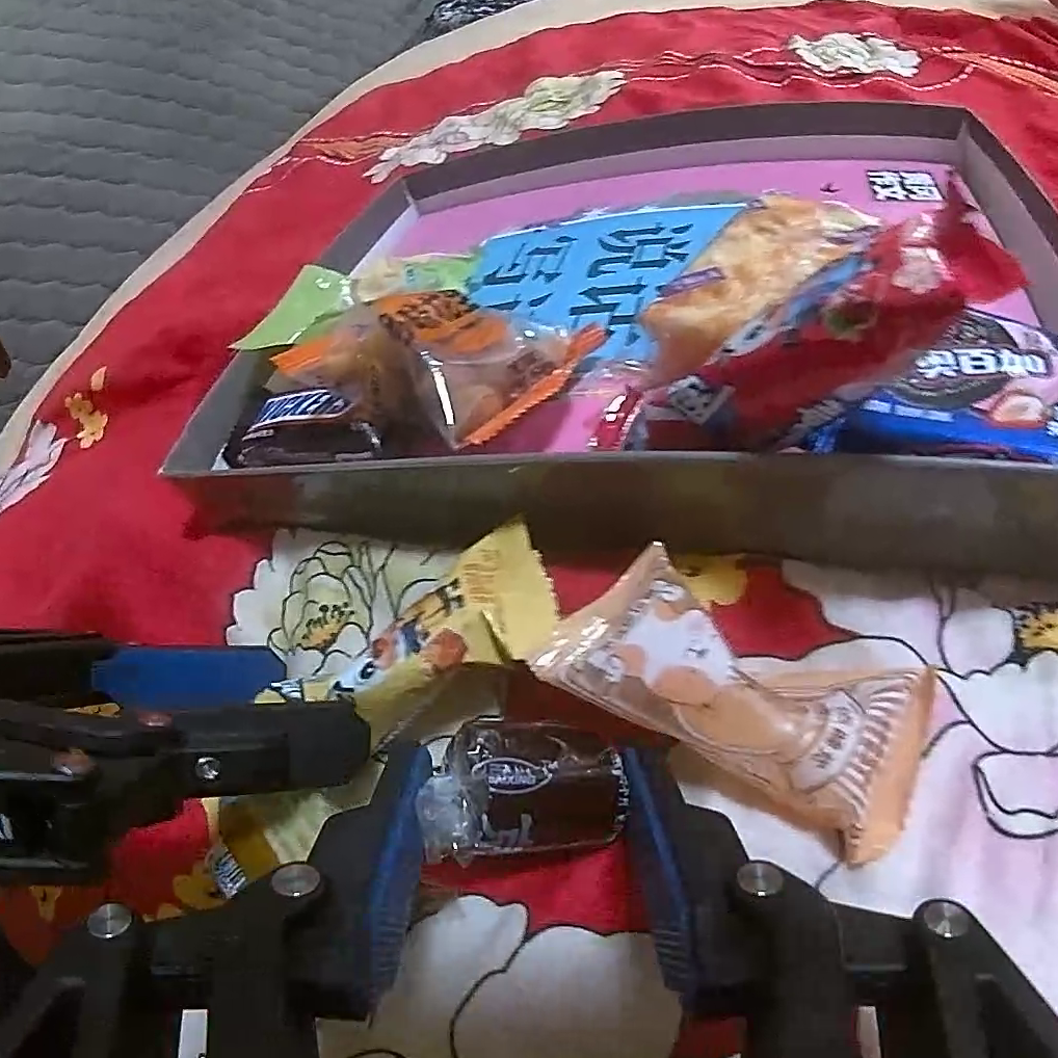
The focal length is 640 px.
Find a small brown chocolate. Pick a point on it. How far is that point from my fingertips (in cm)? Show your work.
Where the fingertips would meet: pixel (535, 769), depth ~ 12.9 cm
Small brown chocolate: pixel (538, 787), depth ~ 10.8 cm
Forward = object depth - fingertip depth = 10.8 - 12.9 = -2.1 cm
Right of the fingertips ~ 0.0 cm
Down from the fingertips ~ -0.3 cm
Total distance = sqrt(forward**2 + right**2 + down**2) = sqrt((-2.1)**2 + 0.0**2 + (-0.3)**2) = 2.1 cm
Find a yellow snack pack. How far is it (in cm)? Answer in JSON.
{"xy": [434, 636], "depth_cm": 13.3}
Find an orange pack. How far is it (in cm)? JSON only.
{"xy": [757, 698], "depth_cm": 10.4}
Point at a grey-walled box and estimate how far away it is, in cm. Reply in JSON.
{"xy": [642, 501], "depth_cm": 13.5}
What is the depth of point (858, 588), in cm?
12.9
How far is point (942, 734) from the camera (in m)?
0.10
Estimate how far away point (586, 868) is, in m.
0.12
